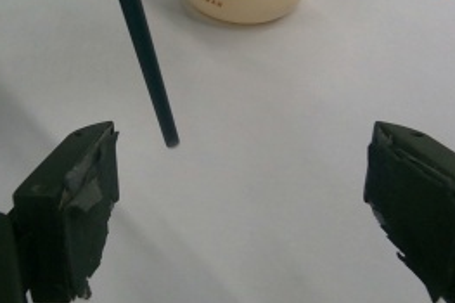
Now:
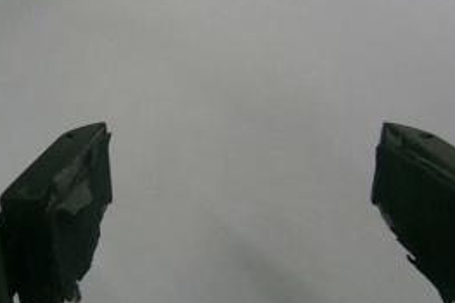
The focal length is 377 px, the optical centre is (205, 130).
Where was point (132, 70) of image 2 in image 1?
[220, 179]
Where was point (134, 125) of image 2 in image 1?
[222, 253]
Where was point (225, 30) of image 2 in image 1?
[318, 143]
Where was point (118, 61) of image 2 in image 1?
[204, 164]
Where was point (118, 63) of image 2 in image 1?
[204, 166]
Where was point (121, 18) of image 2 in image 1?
[207, 108]
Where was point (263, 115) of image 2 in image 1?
[363, 263]
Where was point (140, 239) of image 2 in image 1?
out of view
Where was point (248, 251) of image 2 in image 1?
out of view
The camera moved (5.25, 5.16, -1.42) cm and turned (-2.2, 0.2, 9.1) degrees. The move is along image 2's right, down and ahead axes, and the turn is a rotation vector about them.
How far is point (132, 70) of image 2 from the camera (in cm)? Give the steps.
In image 1: (220, 179)
Lens distortion: small
Without the rotation = (220, 179) rotated by (2.2, -0.2, -9.1) degrees = (225, 162)
Parallax in x = 225 − 132 = 93 px
Pixels from centre = 225 − 205 = 20 px
Depth = (focal length × move right − pixels from centre × move ahead) / parallax = (377 × 5.25 − 20 × (-1.42)) / 93 = (1979.25 − (-28.4)) / 93 = 2007.65 / 93 = 21.6 cm
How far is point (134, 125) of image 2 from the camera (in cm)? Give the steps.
In image 1: (222, 253)
Lens distortion: small
Without the rotation = (222, 253) rotated by (2.2, -0.2, -9.1) degrees = (238, 233)
Parallax in y = 233 − 125 = 108 px
Pixels from centre = 233 − 130 = 103 px
Depth = (focal length × move down − pixels from centre × move ahead) / parallax = (377 × 5.16 − 103 × (-1.42)) / 108 = (1945.32 − (-146.26)) / 108 = 2091.58 / 108 = 19.4 cm
